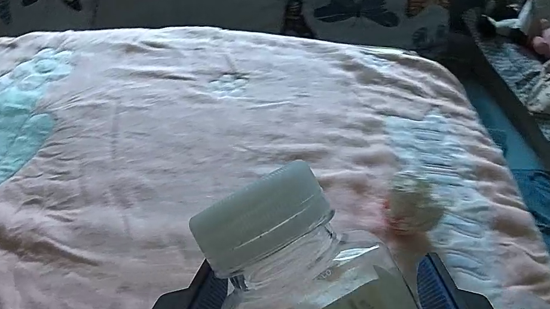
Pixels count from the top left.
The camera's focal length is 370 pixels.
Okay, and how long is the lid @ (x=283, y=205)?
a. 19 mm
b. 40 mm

b. 40 mm

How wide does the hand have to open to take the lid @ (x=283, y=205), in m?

0.021 m.

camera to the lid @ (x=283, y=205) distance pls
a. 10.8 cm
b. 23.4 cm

a. 10.8 cm

